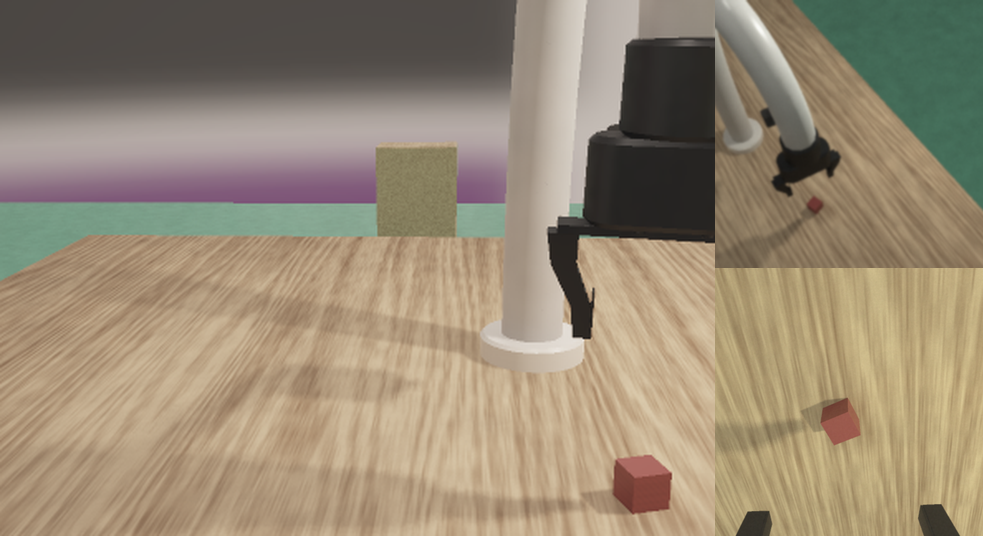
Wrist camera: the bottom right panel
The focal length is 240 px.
Query: Find: distance between gripper tips and the block. Reply in plain English.
Result: It measures 7.8 cm.
